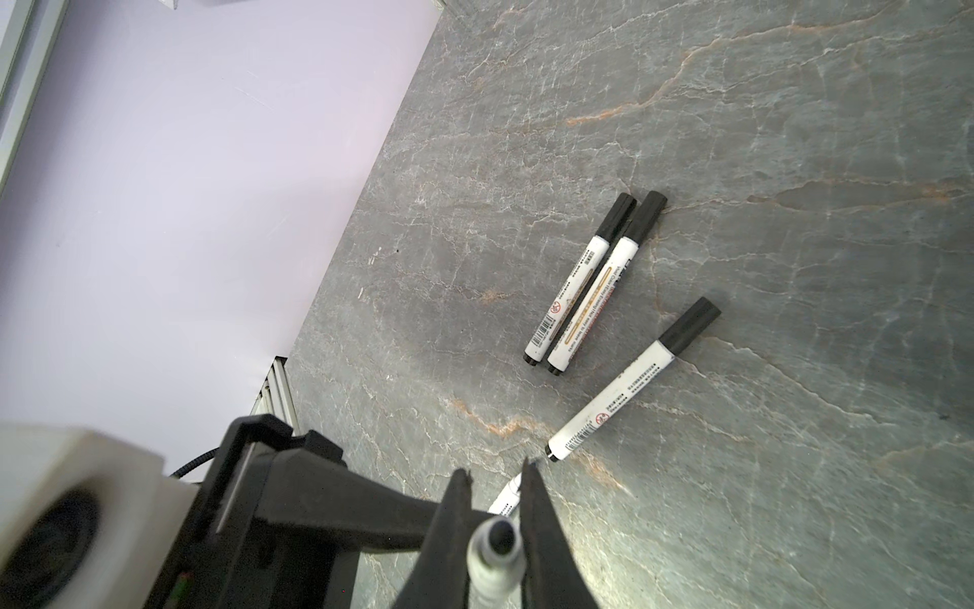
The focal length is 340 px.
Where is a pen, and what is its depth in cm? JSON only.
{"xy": [617, 216], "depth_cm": 24.5}
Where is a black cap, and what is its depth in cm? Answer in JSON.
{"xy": [701, 313], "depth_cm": 19.2}
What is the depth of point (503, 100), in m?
0.395
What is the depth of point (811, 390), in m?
0.164
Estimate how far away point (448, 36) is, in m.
0.541
